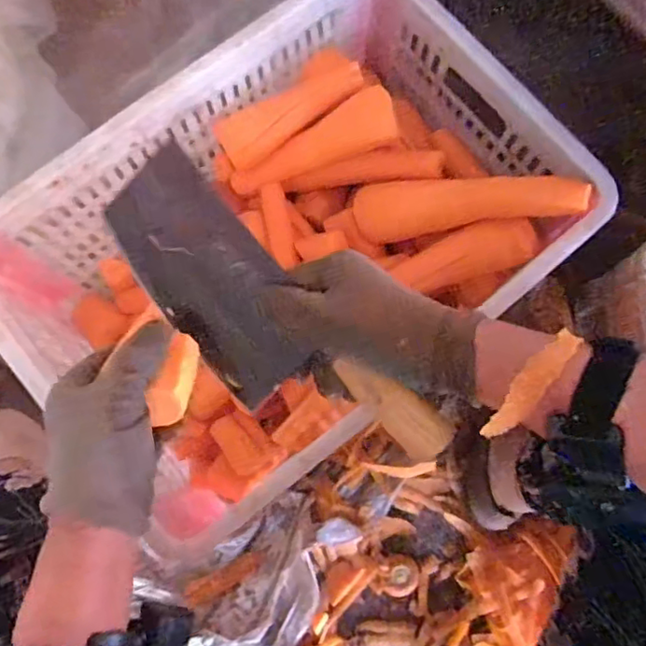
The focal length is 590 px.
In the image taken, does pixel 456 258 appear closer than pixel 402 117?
Yes

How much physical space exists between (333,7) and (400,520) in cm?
58.6

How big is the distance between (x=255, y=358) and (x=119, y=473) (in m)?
0.110

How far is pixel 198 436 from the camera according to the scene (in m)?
0.629

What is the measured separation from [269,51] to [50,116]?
358 mm

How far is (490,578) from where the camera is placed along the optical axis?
0.693 meters

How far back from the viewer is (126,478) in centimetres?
34.6

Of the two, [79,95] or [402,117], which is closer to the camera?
[402,117]

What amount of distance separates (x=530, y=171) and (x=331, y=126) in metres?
0.213

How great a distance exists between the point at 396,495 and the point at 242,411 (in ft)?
0.825

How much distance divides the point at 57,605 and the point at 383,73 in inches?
24.73

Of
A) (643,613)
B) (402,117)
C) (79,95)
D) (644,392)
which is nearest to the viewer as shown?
(644,392)

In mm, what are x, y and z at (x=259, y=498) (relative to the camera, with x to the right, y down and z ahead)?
(-51, 140, 474)

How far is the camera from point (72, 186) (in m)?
0.549

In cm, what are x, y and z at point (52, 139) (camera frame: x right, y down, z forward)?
(-35.6, -24.2, 78.0)

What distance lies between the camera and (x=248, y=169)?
2.059 feet

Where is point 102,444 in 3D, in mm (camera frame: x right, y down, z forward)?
(-127, 70, 341)

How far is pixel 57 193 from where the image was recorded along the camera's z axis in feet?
1.792

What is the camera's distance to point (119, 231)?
404 mm

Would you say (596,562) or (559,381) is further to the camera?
(596,562)

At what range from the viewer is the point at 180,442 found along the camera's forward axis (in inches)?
25.24

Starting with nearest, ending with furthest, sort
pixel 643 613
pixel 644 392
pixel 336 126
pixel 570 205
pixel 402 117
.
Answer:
pixel 644 392
pixel 643 613
pixel 570 205
pixel 336 126
pixel 402 117

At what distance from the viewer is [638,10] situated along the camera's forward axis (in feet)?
1.539
